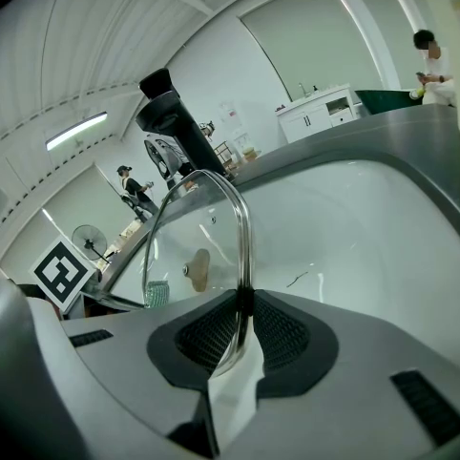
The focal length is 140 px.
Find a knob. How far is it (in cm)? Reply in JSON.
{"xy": [198, 268], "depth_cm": 21.9}
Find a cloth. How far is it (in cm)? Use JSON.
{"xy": [157, 293], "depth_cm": 18.8}
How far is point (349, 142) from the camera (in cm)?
11.8
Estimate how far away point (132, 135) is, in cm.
261.9
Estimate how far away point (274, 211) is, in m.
0.182
